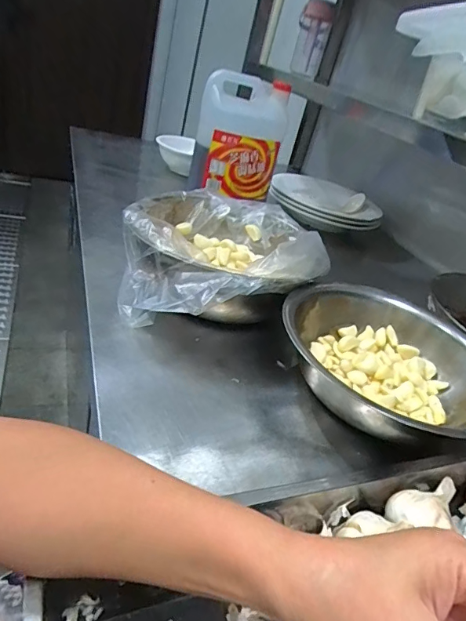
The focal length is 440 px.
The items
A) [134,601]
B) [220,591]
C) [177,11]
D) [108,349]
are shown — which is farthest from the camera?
[177,11]

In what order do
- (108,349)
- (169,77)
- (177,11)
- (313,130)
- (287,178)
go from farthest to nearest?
(169,77), (177,11), (313,130), (287,178), (108,349)

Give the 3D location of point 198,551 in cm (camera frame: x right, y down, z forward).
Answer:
(-1.8, 12.5, 23.0)

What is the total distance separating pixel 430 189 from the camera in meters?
1.262

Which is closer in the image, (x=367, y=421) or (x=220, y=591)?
(x=220, y=591)

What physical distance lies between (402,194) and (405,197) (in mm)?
13

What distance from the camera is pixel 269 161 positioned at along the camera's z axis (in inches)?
38.75

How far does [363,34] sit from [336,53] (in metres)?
0.098

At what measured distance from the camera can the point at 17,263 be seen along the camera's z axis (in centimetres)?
236.4

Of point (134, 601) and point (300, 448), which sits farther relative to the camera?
point (300, 448)

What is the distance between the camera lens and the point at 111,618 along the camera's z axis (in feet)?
0.962

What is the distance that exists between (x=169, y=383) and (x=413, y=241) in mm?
1073

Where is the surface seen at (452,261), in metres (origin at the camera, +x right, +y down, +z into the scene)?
(0.660, -0.148, 1.331)

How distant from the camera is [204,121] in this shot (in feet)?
3.049

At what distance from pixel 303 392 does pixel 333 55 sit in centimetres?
135.2

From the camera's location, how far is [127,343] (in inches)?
22.24

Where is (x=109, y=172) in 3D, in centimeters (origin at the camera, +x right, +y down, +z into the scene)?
(-33.5, -37.4, 120.0)

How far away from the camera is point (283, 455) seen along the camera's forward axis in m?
0.455

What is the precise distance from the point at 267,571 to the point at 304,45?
136.1 centimetres

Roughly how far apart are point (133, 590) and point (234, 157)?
2.654ft

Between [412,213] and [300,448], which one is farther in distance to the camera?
[412,213]

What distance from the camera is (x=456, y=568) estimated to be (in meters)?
0.197

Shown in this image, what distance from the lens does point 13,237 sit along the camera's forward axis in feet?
8.170
